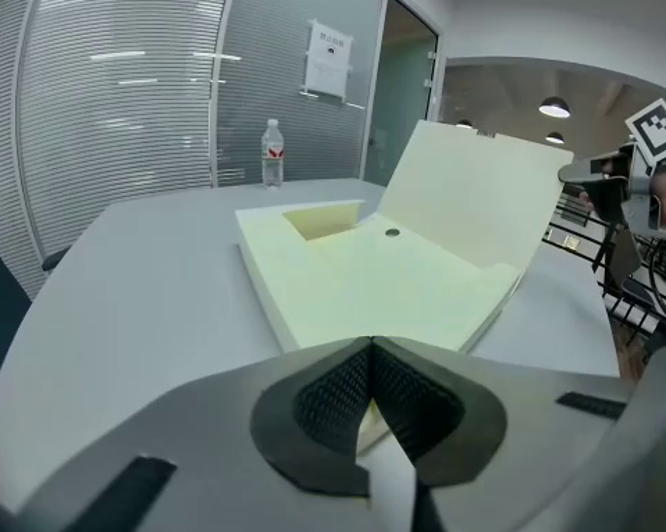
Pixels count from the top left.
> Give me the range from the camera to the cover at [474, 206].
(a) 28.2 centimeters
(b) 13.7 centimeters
(a) 28.2 centimeters
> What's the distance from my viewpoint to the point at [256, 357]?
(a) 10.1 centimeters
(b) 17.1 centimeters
(b) 17.1 centimeters
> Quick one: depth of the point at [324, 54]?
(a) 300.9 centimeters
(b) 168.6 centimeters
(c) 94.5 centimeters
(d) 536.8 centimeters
(c) 94.5 centimeters
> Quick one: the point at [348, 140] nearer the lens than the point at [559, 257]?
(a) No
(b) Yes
(a) No
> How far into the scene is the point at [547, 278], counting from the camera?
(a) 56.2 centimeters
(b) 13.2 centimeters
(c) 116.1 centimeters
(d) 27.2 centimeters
(d) 27.2 centimeters
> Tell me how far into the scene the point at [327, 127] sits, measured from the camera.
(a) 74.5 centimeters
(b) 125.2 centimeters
(b) 125.2 centimeters
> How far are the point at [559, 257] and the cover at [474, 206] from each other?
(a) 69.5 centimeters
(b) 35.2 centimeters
(b) 35.2 centimeters
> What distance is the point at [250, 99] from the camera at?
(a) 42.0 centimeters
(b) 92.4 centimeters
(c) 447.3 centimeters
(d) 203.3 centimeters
(b) 92.4 centimeters
